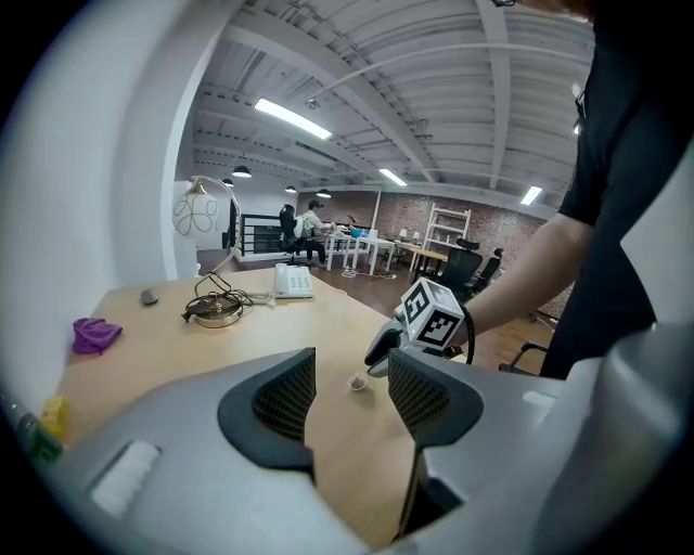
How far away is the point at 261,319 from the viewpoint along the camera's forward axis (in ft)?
1.542

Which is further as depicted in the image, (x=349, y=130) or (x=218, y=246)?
(x=218, y=246)

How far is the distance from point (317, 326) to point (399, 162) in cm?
475.6

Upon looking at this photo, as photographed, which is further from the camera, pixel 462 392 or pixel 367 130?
pixel 367 130

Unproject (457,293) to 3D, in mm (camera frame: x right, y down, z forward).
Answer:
(1427, 252, 1915)

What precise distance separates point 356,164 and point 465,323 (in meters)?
4.941

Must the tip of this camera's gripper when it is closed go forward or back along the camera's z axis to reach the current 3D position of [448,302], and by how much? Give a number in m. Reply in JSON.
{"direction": "forward", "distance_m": 0.102}

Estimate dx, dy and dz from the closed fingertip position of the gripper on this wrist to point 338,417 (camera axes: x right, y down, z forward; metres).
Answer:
(-0.025, 0.210, 0.132)

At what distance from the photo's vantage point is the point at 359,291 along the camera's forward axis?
8.993ft

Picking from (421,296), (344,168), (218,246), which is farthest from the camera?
(344,168)

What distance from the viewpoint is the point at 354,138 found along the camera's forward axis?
119.43 inches

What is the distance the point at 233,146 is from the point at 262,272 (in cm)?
479.7

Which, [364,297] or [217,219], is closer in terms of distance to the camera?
[217,219]

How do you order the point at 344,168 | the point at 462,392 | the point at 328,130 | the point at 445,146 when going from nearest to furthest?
the point at 462,392 → the point at 328,130 → the point at 445,146 → the point at 344,168

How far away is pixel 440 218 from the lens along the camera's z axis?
4170 mm

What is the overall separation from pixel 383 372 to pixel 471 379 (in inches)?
9.85

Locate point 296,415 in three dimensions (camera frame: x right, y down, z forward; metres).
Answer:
(-0.027, 0.075, 0.068)

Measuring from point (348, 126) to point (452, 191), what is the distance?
3195 mm

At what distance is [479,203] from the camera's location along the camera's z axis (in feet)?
11.355

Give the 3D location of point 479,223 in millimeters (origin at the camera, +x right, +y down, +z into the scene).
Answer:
(3471, -1331, 3546)

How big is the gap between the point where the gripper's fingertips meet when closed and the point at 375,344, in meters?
0.228

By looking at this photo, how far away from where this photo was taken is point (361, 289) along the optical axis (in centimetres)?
278.3

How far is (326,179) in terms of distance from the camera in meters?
5.477

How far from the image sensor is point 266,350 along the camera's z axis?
360 millimetres

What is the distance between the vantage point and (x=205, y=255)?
3.179m

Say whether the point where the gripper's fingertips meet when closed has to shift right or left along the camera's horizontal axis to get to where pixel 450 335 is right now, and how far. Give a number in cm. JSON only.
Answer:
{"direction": "right", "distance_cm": 14.2}

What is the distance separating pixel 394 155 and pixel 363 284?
10.799 ft
